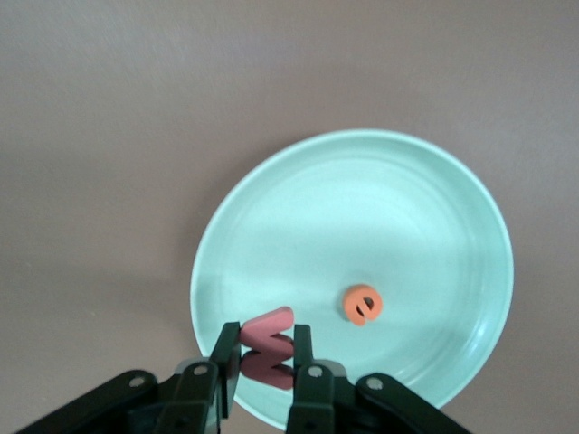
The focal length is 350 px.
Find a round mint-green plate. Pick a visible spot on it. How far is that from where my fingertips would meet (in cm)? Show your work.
Where the fingertips would meet: at (268, 345), depth ≈ 16.4 cm
Round mint-green plate: at (373, 207), depth ≈ 22.1 cm
Forward = object depth − fingertip depth = 22.1 − 16.4 = 5.7 cm
Right of the fingertips ≈ 6.2 cm
Down from the fingertips ≈ -6.7 cm
Distance = √(forward² + right² + down²) = √(5.7² + 6.2² + (-6.7)²) = 10.8 cm
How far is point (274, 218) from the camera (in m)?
0.215
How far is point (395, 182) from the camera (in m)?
0.217
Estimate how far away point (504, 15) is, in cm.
21.2
